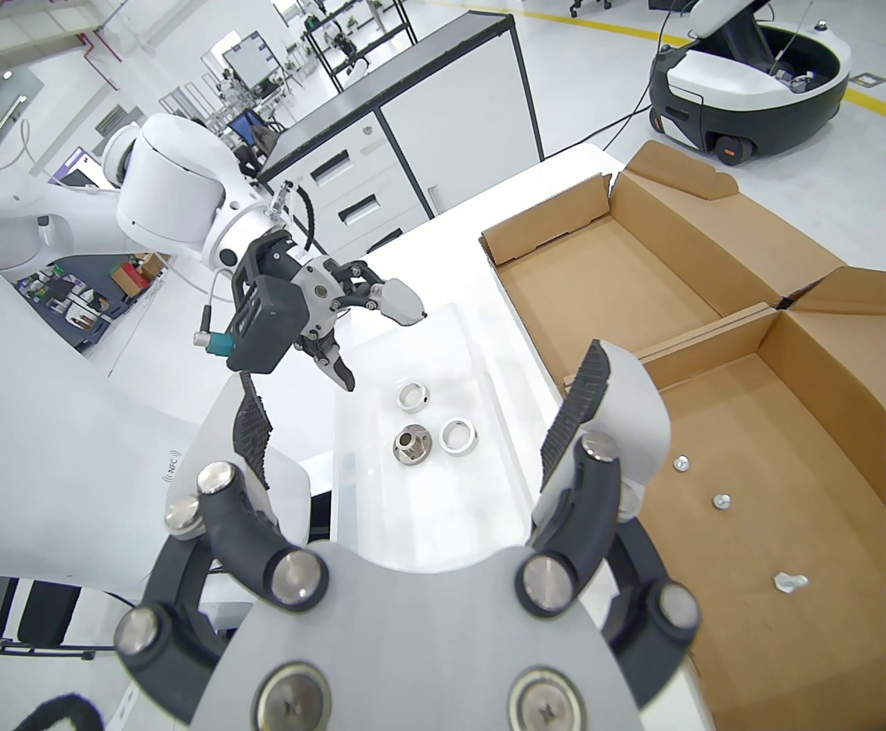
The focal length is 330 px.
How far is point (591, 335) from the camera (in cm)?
42.8
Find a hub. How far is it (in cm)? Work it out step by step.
Location: (413, 443)
Edge pixels: (397, 460), (427, 430)
Apparent size = sqrt((427 - 397)^2 + (460 - 430)^2) = 42 px
True size: about 5.5 cm
Depth = focal length * true size / apparent size = 330 * 5.5 / 42 = 43.2 cm
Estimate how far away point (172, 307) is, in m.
3.31
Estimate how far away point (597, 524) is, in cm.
6.3
